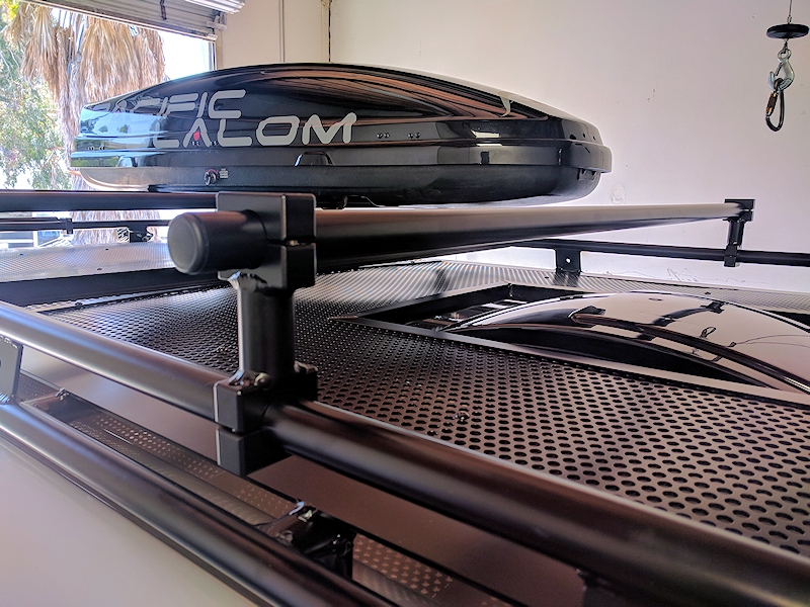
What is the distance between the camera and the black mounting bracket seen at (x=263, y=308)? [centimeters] around 53.1 cm
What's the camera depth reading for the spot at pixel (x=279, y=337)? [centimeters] around 53.9 cm
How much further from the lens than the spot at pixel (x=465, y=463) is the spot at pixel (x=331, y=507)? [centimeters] around 18.2 cm
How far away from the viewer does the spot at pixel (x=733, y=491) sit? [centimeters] around 57.9 cm
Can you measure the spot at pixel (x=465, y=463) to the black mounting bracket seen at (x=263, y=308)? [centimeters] around 16.7 cm
